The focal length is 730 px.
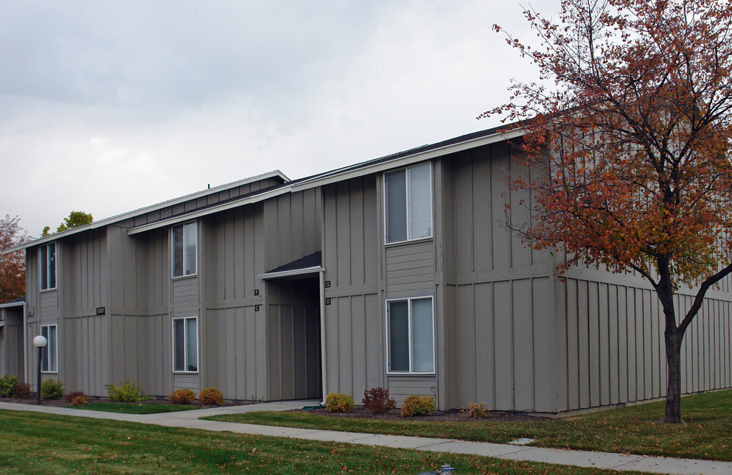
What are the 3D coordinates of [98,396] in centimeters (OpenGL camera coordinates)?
(-895, -533, -2432)

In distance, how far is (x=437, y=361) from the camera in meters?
15.5

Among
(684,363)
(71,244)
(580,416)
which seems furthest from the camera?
(71,244)

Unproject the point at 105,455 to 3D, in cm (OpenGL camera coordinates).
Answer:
(-385, -323, -1074)

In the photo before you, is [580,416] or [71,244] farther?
[71,244]

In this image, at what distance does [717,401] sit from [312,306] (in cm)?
1107

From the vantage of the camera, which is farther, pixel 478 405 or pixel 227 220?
pixel 227 220

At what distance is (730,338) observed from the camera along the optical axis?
22.9 metres

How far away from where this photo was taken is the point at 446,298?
1551 cm

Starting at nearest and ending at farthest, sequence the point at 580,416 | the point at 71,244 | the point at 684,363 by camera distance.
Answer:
the point at 580,416 < the point at 684,363 < the point at 71,244

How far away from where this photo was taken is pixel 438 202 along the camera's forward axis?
51.7 ft

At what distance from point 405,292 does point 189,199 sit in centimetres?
1032

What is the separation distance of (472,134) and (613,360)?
5.91 meters

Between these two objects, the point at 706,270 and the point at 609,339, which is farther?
the point at 609,339

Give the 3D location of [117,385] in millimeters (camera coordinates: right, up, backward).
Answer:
(-8085, -4823, -23672)

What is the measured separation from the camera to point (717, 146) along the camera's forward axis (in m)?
11.6

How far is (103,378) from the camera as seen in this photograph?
23909 millimetres

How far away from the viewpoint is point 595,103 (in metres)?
12.2

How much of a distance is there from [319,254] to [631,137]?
34.3 ft

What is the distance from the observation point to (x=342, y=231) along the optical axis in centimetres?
1841

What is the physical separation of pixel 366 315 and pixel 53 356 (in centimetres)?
1464

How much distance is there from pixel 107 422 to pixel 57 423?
3.50 feet

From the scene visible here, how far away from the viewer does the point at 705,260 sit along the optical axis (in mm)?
12829
